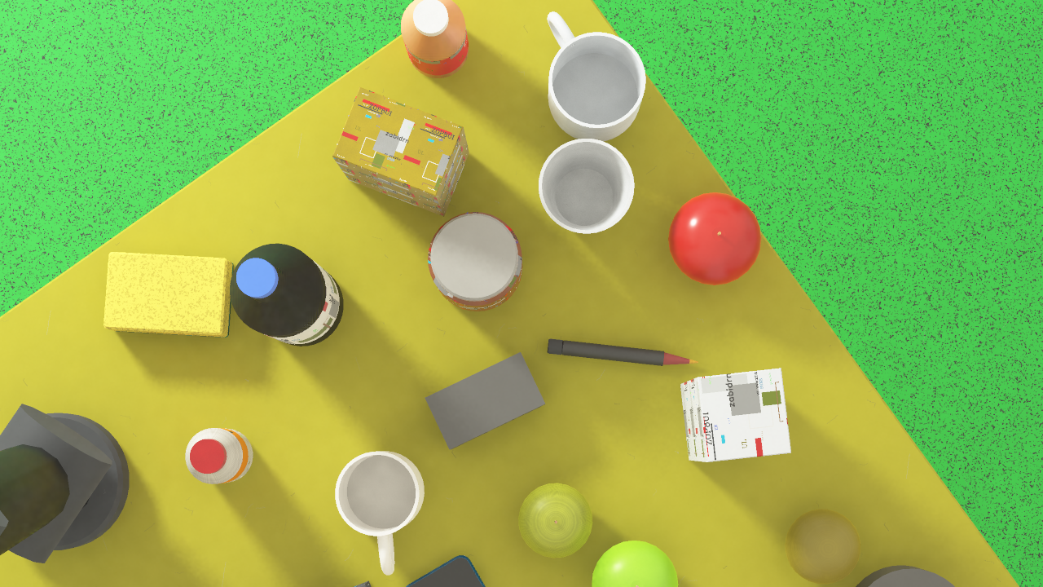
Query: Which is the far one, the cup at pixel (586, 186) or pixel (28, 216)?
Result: pixel (28, 216)
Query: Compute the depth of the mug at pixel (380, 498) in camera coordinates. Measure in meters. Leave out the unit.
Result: 1.77
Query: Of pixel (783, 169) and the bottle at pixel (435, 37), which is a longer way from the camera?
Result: pixel (783, 169)
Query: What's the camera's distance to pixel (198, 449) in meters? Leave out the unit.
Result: 1.67
